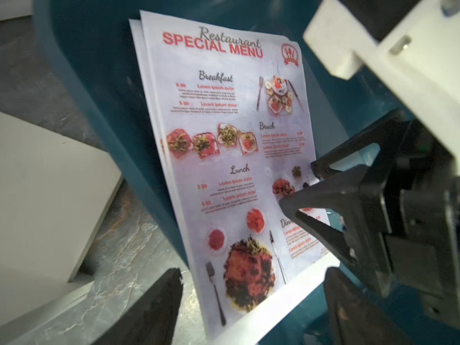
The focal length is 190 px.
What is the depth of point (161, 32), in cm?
13.9
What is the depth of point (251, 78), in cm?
17.5
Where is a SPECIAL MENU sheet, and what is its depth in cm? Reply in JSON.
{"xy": [224, 82], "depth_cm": 16.0}
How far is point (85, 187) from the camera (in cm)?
15.5
